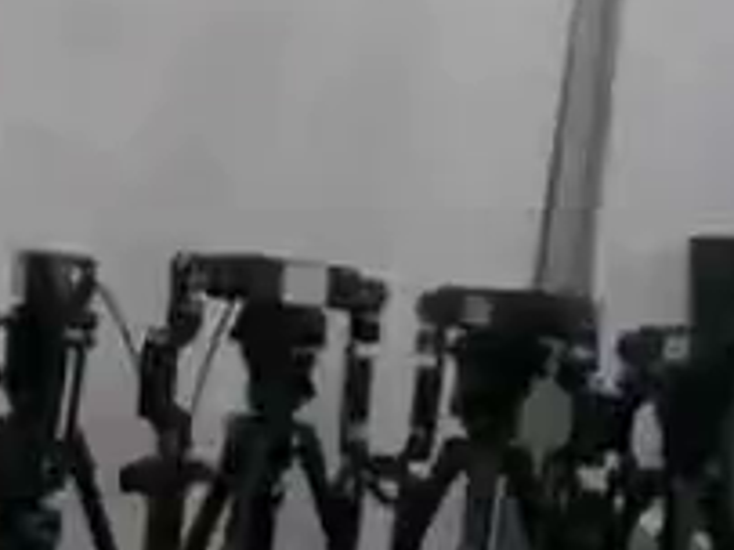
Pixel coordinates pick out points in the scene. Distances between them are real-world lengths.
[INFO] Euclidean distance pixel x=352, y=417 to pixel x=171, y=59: 61 centimeters
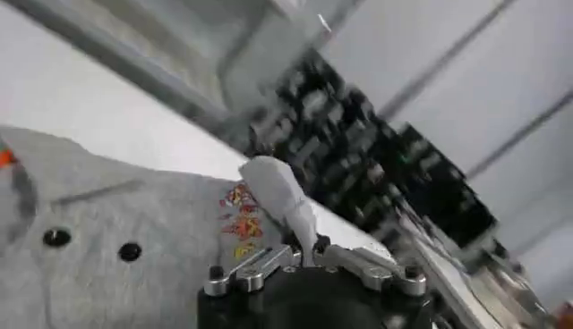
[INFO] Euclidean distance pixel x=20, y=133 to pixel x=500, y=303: 184 centimeters
